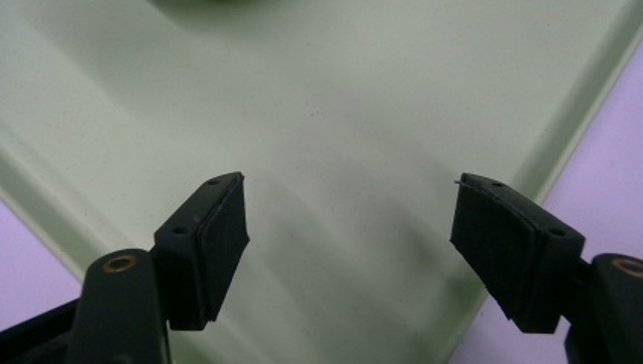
From the lens, point 546,109 is about 0.155 m away.
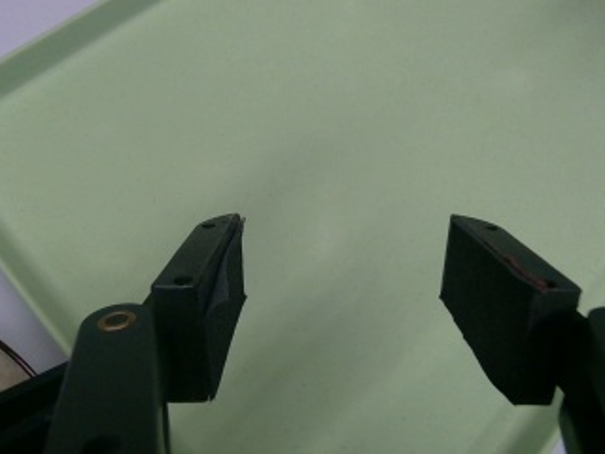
From the lens, point 120,40 is about 0.251 m away.
